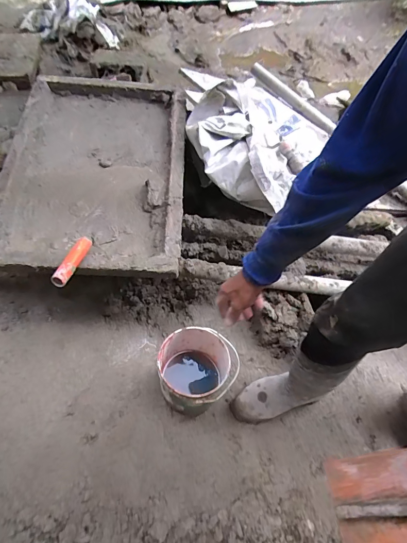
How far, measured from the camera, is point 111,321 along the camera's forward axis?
0.993 metres

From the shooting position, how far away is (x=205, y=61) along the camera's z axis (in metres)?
1.948

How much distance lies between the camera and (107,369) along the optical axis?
3.053ft

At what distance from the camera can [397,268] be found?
0.489 metres

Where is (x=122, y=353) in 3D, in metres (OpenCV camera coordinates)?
(-0.243, 0.247, 0.960)

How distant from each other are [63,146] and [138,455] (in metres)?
0.924

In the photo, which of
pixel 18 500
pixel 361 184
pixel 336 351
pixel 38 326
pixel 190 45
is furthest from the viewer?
pixel 190 45

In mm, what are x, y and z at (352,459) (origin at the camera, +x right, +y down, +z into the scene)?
(259, 330, 570)

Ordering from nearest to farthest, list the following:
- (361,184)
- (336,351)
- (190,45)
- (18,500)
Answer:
(361,184) → (336,351) → (18,500) → (190,45)

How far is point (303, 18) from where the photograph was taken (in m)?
2.309

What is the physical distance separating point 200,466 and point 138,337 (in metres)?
0.394

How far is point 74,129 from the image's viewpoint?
3.473 ft

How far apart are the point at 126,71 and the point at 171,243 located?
1.239 meters

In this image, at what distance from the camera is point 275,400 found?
2.787 ft

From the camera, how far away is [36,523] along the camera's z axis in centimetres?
72.5

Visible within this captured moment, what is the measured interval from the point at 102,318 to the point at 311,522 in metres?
0.770

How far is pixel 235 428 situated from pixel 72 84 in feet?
3.875

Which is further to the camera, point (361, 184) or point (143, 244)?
point (143, 244)

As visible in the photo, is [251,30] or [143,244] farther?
[251,30]

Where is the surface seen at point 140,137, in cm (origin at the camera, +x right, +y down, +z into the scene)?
(-20.4, -42.6, 106.9)

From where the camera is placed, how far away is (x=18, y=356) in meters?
0.914

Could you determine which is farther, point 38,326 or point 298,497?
point 38,326

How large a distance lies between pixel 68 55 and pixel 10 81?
373 mm
